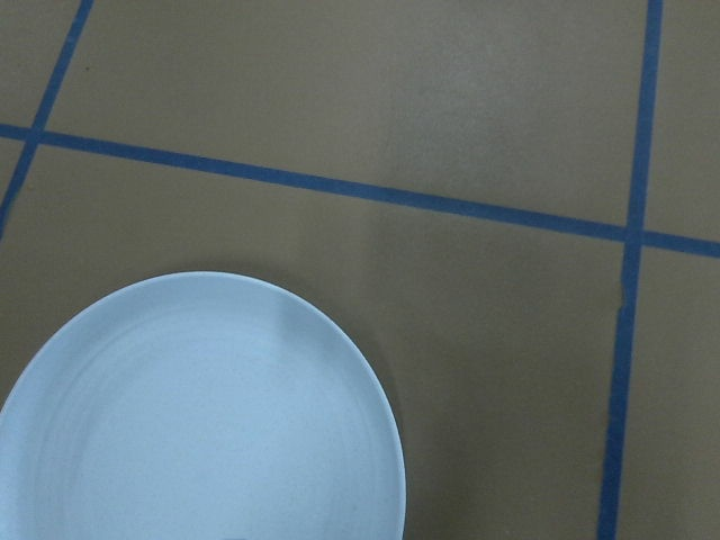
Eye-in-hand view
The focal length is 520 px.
Q: If I'm looking through this camera, how far away is the spot at column 659, row 234? Measure in cm. A rough figure will do. Return JSON.
A: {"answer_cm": 32}
Q: If I'm looking through this camera, how far away is the blue plate at column 192, row 417? Measure in cm. A rough figure will do. Return JSON.
A: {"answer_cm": 30}
Q: If I'm looking through this camera, how far away is the spot at column 612, row 163? Measure in cm. A rough figure will do. Return JSON.
A: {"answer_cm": 33}
Q: If I'm looking through this camera, how far away is the spot at column 644, row 280? Measure in cm. A rough figure will do. Return JSON.
A: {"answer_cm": 31}
Q: If I'm looking through this camera, how far away is the spot at column 372, row 142? Measure in cm. A rough figure will do. Return JSON.
A: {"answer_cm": 34}
Q: If I'm looking through this camera, how far away is the spot at column 64, row 64? Measure in cm. A rough figure will do. Return JSON.
A: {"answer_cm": 37}
Q: Would you say the spot at column 71, row 41 lies more than 24 cm from where the camera is? Return JSON.
A: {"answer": true}
Q: Where along the depth axis is the spot at column 367, row 449, counting from the camera? Measure in cm. A rough figure will do. Return JSON.
A: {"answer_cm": 28}
